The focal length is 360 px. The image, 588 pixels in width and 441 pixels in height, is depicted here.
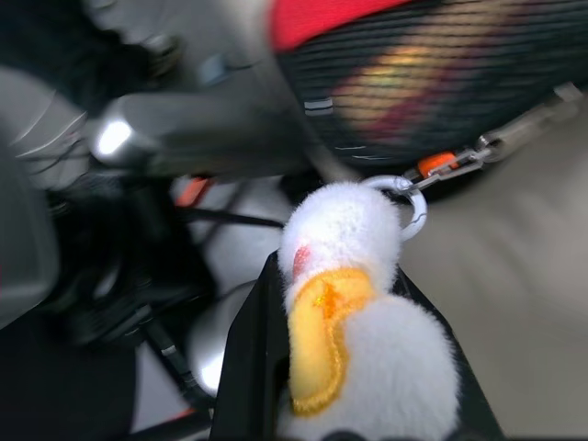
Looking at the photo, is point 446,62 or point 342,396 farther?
point 446,62

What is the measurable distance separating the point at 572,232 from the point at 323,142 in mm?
106

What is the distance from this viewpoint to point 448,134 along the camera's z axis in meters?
0.14

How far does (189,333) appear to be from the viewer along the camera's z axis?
30.3 cm

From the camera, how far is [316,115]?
16.9cm

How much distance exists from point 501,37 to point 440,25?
0.079 feet

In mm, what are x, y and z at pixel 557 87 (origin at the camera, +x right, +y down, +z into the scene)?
(101, -49, 134)

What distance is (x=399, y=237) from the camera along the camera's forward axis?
0.08 meters

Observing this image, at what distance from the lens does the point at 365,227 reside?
2.97 inches

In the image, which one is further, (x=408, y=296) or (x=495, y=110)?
(x=495, y=110)

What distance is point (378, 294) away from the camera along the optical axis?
0.07m

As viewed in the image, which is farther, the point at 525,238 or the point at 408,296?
the point at 525,238

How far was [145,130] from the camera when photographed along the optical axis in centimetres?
35.6

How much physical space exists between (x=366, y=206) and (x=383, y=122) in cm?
8.9

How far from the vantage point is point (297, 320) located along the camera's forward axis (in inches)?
2.50

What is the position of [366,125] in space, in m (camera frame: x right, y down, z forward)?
(0.034, -0.041, 0.159)

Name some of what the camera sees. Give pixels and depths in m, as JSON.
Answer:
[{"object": "fluffy white-and-yellow plush zipper charm", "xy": [354, 303], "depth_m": 0.062}]

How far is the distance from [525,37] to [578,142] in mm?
46
